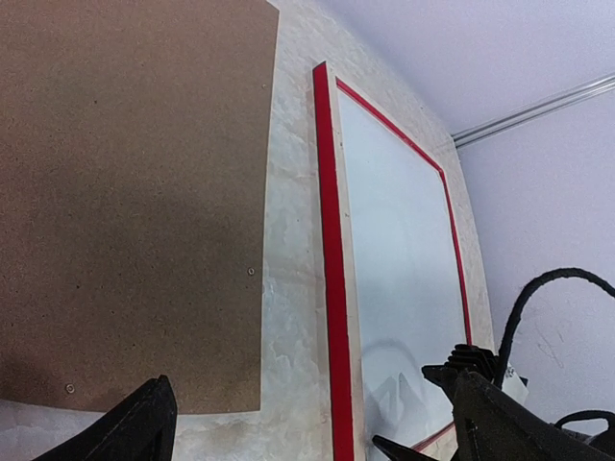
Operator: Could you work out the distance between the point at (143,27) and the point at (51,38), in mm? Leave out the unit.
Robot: 74
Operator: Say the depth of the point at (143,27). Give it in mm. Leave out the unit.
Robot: 200
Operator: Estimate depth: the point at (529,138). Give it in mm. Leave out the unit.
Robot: 725
